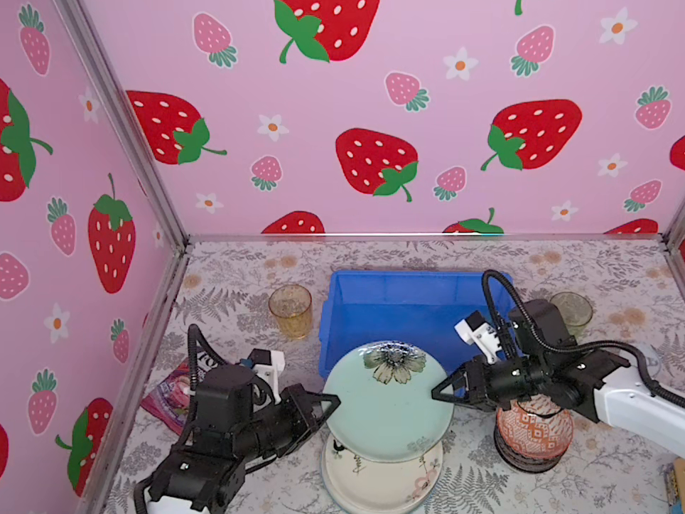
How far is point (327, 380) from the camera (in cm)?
79.9
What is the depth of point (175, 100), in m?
1.00
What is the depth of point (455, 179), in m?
1.16
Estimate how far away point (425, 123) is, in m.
1.05
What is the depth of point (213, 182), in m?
1.15
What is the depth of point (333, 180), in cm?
116.1
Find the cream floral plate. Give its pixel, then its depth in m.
(379, 491), 0.842 m
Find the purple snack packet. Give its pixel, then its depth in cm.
(169, 401), 94.8 cm
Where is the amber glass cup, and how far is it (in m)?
(292, 313), 0.977 m
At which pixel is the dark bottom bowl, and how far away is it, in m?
(521, 463), 0.815 m
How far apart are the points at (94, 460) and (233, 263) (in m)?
0.48
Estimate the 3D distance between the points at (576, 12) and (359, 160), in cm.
49.3
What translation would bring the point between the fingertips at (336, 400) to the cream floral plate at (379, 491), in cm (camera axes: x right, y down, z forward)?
6.4, 16.0, 5.6
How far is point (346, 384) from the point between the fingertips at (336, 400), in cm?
3.6
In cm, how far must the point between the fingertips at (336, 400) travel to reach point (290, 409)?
10.3
